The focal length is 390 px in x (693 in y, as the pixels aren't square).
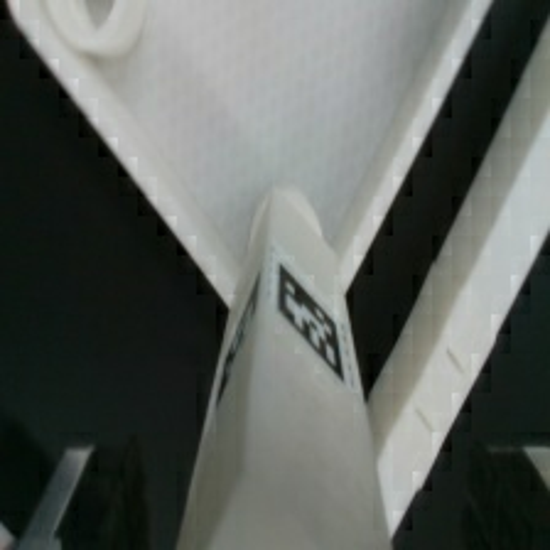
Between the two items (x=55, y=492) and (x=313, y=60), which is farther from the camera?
(x=313, y=60)

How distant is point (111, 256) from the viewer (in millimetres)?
189

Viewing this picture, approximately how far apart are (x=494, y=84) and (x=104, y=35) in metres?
0.174

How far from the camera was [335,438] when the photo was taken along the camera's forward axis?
0.075 m

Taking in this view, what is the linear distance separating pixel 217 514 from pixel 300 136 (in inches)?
5.56

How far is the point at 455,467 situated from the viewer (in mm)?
211

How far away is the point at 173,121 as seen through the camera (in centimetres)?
18.1

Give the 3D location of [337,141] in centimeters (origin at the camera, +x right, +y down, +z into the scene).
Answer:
(2.8, -3.5, 18.5)

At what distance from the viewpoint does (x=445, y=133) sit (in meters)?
0.188

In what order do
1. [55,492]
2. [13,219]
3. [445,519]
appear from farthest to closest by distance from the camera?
[445,519] > [13,219] > [55,492]

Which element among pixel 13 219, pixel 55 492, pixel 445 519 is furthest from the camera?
pixel 445 519

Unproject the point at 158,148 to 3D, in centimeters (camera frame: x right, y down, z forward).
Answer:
(-5.7, -3.2, 18.3)

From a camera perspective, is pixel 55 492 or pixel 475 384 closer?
pixel 55 492

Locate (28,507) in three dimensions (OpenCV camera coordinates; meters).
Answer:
(-0.132, 0.070, 0.204)

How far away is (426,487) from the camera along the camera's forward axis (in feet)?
0.694

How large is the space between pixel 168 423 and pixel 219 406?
121mm

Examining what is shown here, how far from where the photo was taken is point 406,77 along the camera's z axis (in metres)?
0.182

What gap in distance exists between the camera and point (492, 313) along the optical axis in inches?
6.67

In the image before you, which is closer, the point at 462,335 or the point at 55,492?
the point at 55,492

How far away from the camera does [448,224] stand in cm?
19.4

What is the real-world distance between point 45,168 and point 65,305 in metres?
0.038

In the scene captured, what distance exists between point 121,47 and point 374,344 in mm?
142

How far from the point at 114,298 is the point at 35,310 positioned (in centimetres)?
3.8
